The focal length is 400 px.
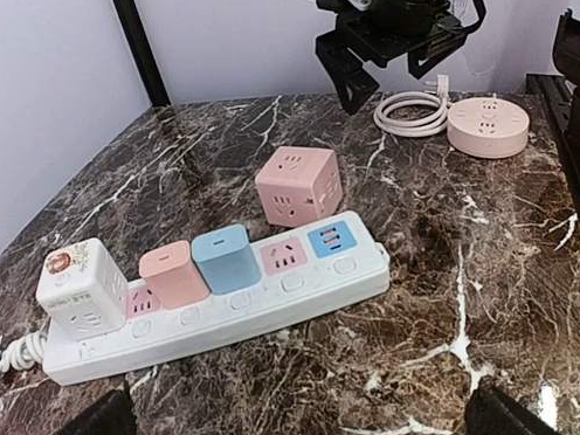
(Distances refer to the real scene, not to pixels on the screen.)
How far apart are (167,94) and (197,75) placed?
10.0 centimetres

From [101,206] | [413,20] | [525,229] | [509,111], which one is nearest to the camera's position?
[413,20]

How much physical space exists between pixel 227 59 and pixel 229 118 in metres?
0.171

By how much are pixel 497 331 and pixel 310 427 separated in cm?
14.8

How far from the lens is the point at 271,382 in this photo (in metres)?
0.272

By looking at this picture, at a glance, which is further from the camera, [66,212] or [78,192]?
[78,192]

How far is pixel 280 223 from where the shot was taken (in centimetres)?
39.4

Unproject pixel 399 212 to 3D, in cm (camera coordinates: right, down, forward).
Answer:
(10.5, -0.5, 37.6)

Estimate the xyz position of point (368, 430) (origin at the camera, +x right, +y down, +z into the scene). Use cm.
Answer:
(5.0, 13.7, 22.9)

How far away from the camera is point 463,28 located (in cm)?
32.1

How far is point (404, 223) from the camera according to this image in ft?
1.189

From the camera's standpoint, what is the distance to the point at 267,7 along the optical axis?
2.043 ft

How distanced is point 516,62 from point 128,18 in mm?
726

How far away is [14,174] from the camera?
20.72 inches

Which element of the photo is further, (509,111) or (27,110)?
(27,110)

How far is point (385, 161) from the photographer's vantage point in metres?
0.443

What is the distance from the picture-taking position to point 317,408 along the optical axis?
0.819ft

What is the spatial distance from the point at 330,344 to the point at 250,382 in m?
0.065

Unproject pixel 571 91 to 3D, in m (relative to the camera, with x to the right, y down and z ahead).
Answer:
(0.420, -0.184, 0.475)

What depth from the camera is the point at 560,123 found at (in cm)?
40.9

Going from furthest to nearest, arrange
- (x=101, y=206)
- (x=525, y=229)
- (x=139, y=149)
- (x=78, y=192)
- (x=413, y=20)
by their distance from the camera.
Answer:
1. (x=139, y=149)
2. (x=78, y=192)
3. (x=101, y=206)
4. (x=525, y=229)
5. (x=413, y=20)

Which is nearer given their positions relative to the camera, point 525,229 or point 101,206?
point 525,229

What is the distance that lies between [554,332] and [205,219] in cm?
35.6
